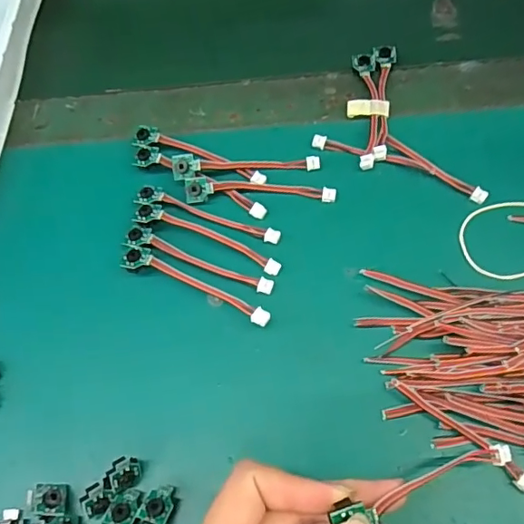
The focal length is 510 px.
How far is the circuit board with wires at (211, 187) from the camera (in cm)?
30.8
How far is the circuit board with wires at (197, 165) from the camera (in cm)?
31.2
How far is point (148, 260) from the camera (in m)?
0.276
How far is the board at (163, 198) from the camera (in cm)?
30.2
